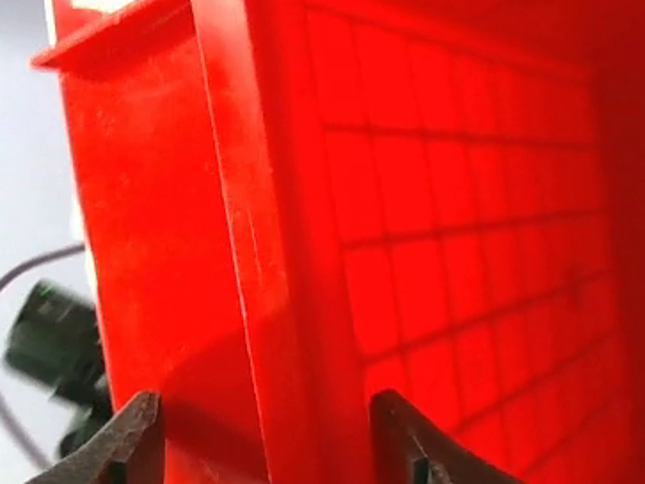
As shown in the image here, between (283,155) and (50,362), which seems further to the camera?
(50,362)

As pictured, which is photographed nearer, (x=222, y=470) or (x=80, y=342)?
(x=222, y=470)

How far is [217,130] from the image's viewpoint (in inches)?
4.87

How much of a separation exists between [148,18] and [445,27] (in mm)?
142

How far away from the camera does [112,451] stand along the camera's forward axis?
0.099 metres

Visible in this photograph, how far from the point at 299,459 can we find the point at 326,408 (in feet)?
0.034

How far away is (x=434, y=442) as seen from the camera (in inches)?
4.13

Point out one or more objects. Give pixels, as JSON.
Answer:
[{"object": "red wall", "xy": [482, 209]}]

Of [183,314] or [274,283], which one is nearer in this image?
[274,283]

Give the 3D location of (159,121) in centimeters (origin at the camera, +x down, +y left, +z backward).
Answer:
(-2.5, 3.5, -14.9)

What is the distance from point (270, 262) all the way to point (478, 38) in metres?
0.194

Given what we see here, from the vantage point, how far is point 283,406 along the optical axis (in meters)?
0.119

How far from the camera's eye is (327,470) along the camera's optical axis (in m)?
0.117

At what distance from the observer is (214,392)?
0.470ft

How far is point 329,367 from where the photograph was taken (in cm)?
12.0

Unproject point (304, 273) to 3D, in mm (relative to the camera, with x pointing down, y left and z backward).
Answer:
(5, 3, -120)

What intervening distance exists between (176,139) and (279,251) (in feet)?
0.143

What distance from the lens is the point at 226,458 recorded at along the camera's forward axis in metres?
0.142
